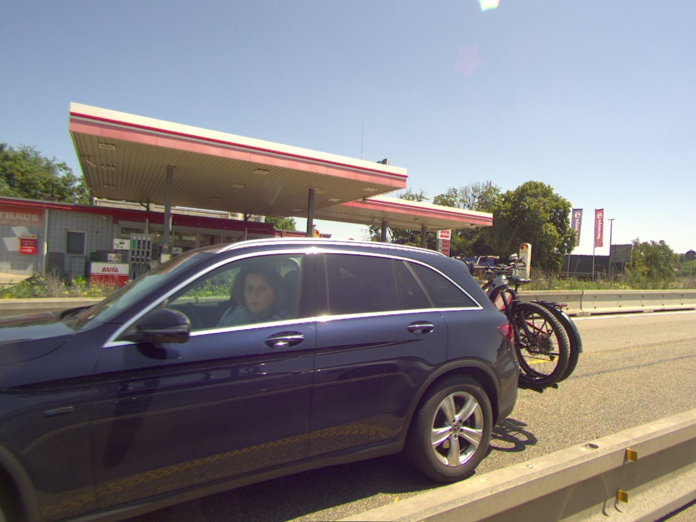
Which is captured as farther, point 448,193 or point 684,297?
point 448,193

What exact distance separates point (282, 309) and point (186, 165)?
16.3 metres

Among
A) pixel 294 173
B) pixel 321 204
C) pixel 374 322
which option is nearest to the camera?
pixel 374 322

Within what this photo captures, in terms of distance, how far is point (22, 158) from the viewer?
4836 centimetres

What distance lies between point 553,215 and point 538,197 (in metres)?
2.52

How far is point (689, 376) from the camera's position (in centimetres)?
605

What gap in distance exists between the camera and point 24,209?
23475mm

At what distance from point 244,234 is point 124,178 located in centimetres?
971

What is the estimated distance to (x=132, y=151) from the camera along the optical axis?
15050 mm

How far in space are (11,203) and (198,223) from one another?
951 centimetres

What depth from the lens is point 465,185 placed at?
68.9 meters

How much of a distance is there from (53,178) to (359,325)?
169 feet

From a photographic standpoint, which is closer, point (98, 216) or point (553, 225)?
point (98, 216)

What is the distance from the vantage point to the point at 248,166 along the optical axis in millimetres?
16474

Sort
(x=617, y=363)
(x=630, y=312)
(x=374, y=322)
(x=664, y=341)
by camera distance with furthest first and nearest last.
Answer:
(x=630, y=312) > (x=664, y=341) > (x=617, y=363) > (x=374, y=322)

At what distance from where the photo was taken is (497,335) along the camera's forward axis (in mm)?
3253

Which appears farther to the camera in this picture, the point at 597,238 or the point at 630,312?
the point at 597,238

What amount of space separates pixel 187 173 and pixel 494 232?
121 ft

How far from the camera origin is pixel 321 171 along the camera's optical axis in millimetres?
16600

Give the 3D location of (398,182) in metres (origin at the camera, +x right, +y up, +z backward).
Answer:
(2.17, 3.24, -18.41)

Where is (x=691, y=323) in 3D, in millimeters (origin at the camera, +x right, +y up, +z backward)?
(9630, -1697, -11837)

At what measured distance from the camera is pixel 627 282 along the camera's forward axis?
16.0m

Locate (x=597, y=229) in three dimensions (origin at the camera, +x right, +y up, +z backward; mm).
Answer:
(27744, 3420, -47210)
